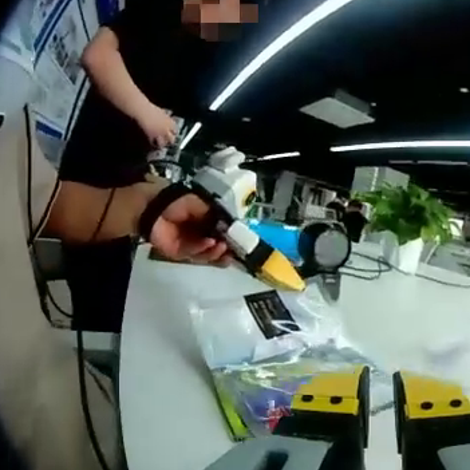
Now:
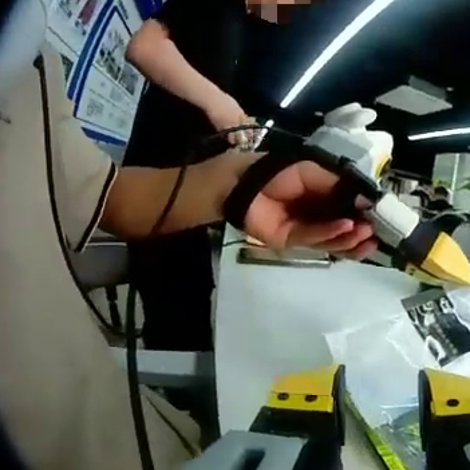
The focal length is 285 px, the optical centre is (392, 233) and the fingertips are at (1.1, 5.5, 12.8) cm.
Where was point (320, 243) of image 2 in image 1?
[196, 254]
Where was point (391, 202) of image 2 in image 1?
[238, 228]
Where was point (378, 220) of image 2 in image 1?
[229, 240]
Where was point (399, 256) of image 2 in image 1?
[248, 266]
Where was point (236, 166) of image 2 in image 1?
[147, 194]
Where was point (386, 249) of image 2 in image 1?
[240, 260]
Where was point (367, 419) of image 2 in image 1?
[214, 371]
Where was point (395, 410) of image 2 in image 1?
[233, 365]
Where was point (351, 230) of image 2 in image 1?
[214, 246]
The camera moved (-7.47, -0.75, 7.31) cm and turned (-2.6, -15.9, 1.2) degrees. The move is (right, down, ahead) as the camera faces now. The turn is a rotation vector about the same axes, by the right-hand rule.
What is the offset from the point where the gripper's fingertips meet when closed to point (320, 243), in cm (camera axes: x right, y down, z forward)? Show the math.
In image 1: (196, 254)
Lens distortion: too large to triangulate
Depth: about 21.6 cm
Right of the camera = (x - centre x) * depth / focal length = (320 - 392) * 21.6 / 285 = -5.5 cm
Down from the camera = (y - centre y) * depth / focal length = (243 - 233) * 21.6 / 285 = 0.8 cm
From the fingertips = (right, down, depth) - fingertips = (-5.5, 0.8, 21.6) - (1.1, 5.5, 12.8) = (-6.6, -4.7, 8.8) cm
If I closed now, would that point be between the fingertips? no
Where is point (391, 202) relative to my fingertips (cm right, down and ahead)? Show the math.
In image 1: (238, 228)
Lens distortion: too large to triangulate
Depth: about 20.0 cm
Right of the camera = (x - centre x) * depth / focal length = (391 - 392) * 20.0 / 285 = -0.1 cm
Down from the camera = (y - centre y) * depth / focal length = (202 - 233) * 20.0 / 285 = -2.2 cm
From the fingertips = (right, down, depth) - fingertips = (-0.1, -2.2, 20.0) - (1.1, 5.5, 12.8) = (-1.2, -7.7, 7.2) cm
If I closed now, would that point be between the fingertips? no
